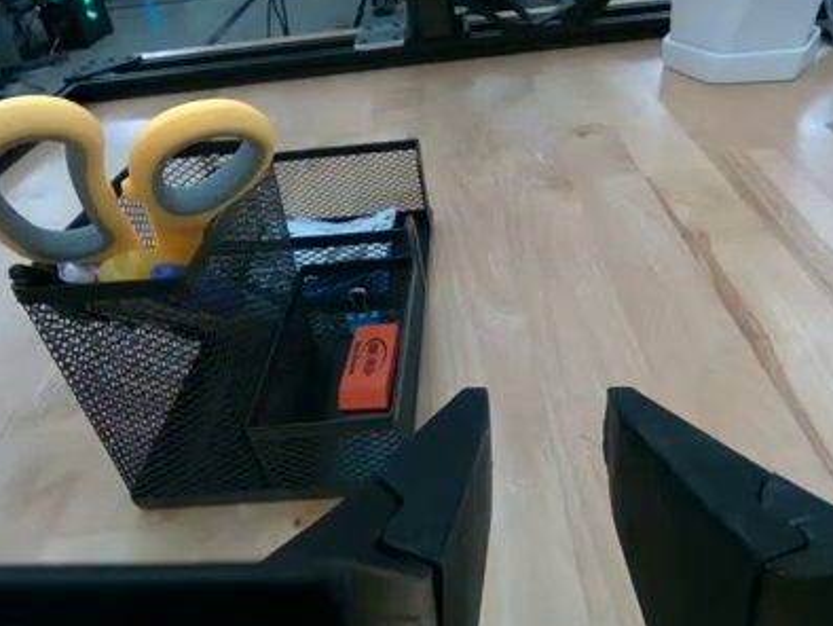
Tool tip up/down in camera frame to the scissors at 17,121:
up
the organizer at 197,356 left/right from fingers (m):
left by 0.101
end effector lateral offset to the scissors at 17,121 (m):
left by 0.123
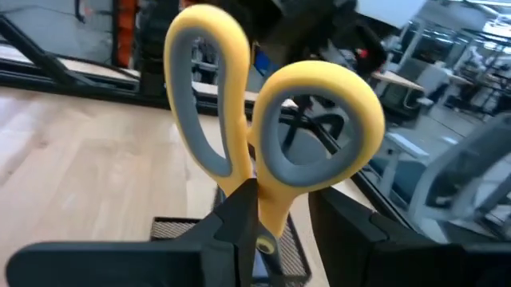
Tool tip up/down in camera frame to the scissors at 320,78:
up
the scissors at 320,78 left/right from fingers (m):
right by 0.006
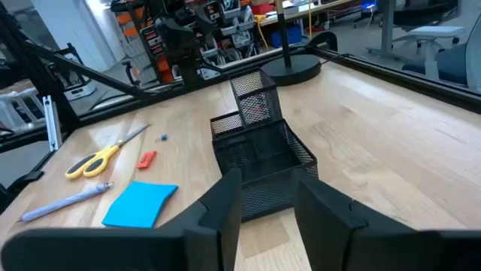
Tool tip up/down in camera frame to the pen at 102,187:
down
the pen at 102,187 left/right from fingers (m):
left by 0.230
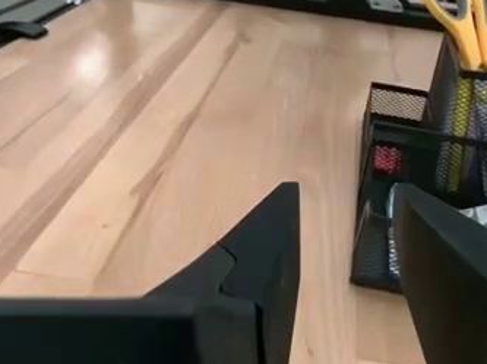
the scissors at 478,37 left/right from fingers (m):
right by 0.111
